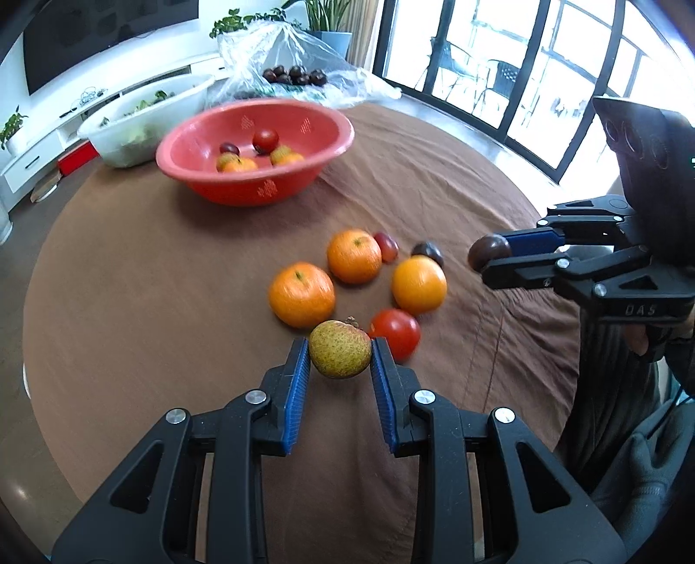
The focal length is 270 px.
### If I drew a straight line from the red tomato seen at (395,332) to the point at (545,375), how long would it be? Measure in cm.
They're about 14.5 cm apart.

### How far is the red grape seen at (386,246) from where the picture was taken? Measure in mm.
Roughly 204 mm.

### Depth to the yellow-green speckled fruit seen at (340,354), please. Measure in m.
Roughly 0.107 m from the viewpoint.

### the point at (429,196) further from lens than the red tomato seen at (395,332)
Yes.

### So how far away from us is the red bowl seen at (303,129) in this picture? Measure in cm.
It's roughly 28.5 cm from the lens.

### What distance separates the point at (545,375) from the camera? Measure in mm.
The depth is 160 mm.

